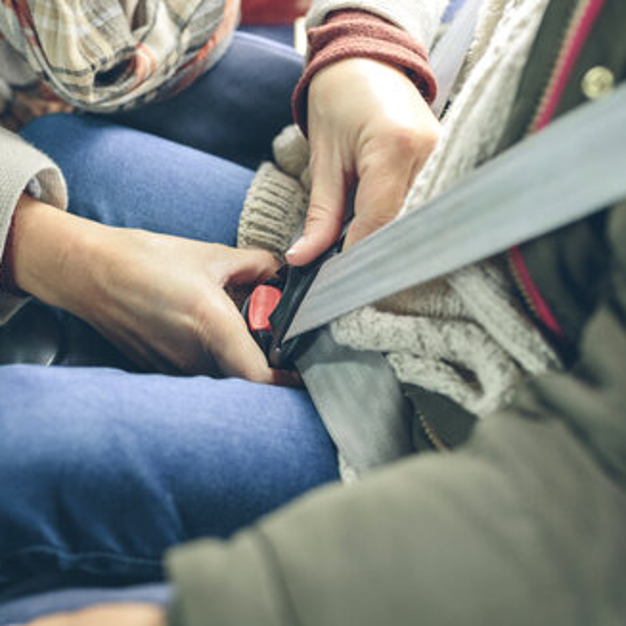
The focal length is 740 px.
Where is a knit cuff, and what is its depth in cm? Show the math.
Position in the image: (362, 44)
Edges: (309, 62), (422, 44)
Span in pixels = √((422 − 309)² + (62 − 44)²) = 114 px
Actual span ≈ 7.5 cm
Distance = focal length × actual span ÷ span in pixels = 740 × 7.5 ÷ 114 = 48.7 cm
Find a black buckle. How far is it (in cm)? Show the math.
Position in the image: (284, 313)
Edges: (267, 358), (339, 242)
Span in pixels = √((339 − 267)² + (358 − 242)²) = 137 px
Actual span ≈ 8.4 cm
Distance = focal length × actual span ÷ span in pixels = 740 × 8.4 ÷ 137 = 45.4 cm
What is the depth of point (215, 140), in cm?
60.8
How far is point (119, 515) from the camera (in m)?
0.36
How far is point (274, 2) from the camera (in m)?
0.71
